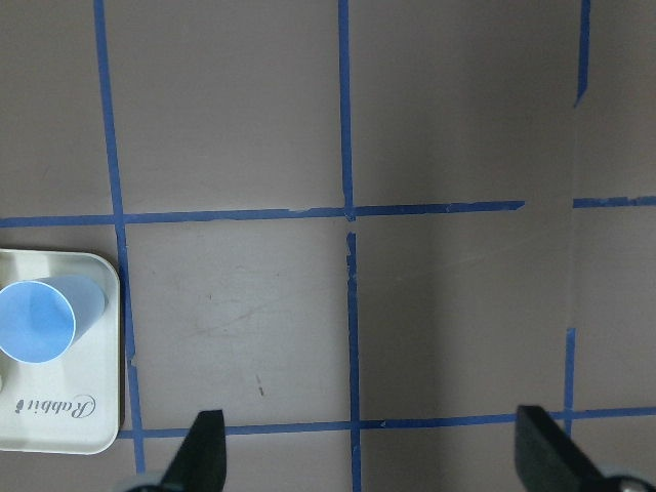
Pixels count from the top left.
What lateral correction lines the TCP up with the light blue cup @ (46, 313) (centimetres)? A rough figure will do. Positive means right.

-31

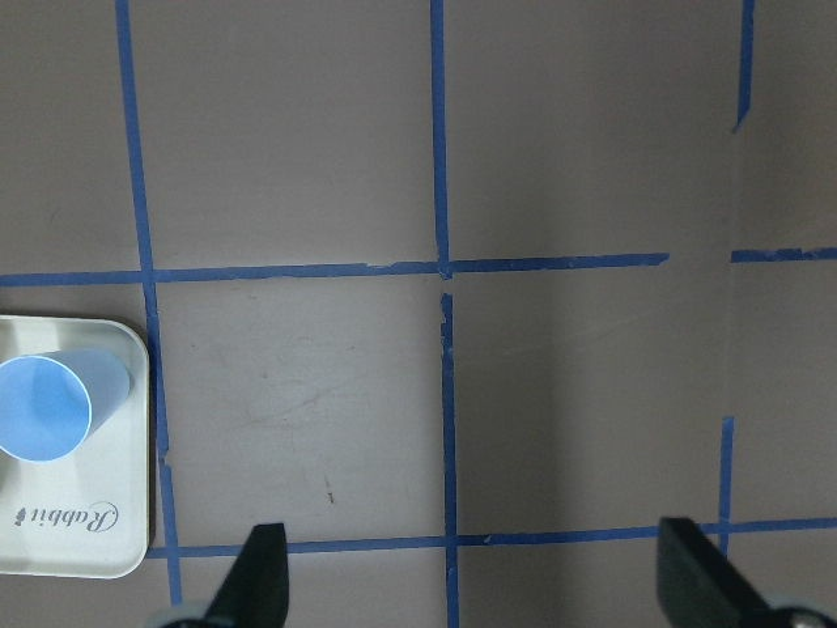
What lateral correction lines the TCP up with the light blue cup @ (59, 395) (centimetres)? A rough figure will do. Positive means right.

-31

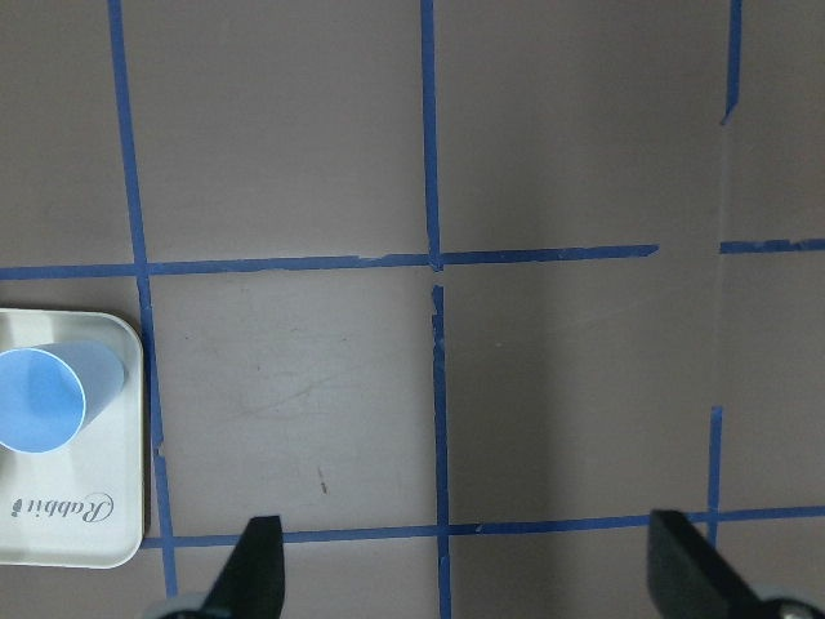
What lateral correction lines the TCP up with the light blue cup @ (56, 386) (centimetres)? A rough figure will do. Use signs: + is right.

-31

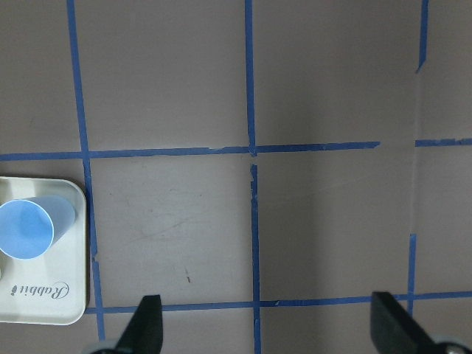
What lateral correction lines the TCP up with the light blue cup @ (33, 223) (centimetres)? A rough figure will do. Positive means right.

-31

